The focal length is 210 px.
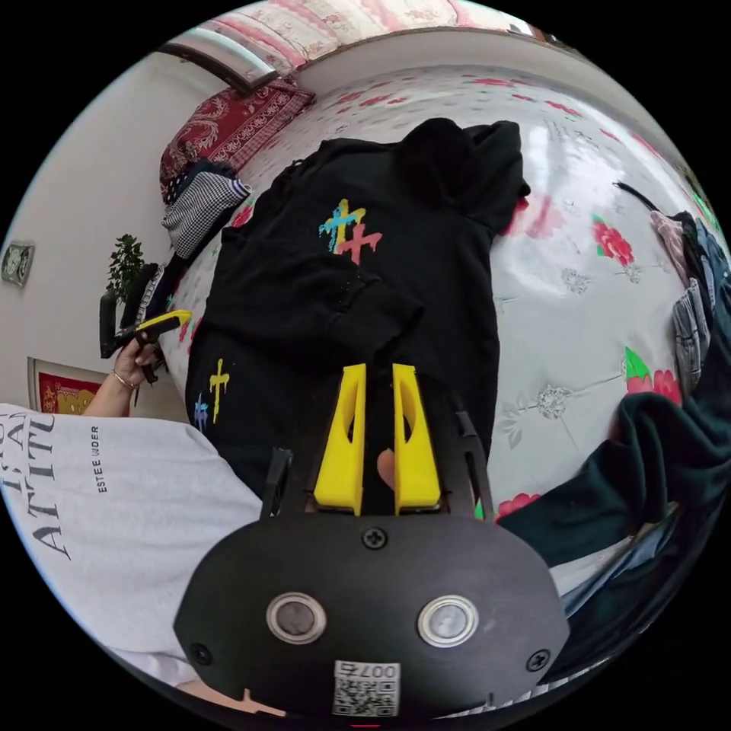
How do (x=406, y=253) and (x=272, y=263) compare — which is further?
(x=272, y=263)

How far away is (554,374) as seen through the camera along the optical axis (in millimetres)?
164

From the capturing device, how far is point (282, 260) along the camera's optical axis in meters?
0.313

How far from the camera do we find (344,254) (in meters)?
0.278

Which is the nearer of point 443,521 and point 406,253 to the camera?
point 443,521

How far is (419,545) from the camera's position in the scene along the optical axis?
4.2 cm

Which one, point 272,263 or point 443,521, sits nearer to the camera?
point 443,521

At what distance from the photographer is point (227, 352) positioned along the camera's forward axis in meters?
0.358

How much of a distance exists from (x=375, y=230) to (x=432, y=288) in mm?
133

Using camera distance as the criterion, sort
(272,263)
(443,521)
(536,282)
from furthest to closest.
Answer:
(272,263), (536,282), (443,521)

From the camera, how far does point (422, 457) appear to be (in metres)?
0.069

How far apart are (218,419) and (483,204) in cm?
53.3

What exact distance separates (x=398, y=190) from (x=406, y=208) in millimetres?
47

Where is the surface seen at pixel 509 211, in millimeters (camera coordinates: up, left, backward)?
(196, -174, -180)

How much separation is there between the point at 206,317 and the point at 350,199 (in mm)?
399

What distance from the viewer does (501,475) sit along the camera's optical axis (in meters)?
0.172

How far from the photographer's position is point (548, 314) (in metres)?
0.173

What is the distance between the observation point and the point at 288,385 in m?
0.272

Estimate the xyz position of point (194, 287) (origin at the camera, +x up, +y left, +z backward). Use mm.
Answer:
(308, 625, -590)

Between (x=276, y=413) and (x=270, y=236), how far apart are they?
36.0 centimetres

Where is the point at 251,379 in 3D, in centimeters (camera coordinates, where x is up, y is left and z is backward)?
(-1.1, 18.1, -30.9)

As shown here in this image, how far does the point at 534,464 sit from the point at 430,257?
0.250 metres

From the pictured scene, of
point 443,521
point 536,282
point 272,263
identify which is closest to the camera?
point 443,521
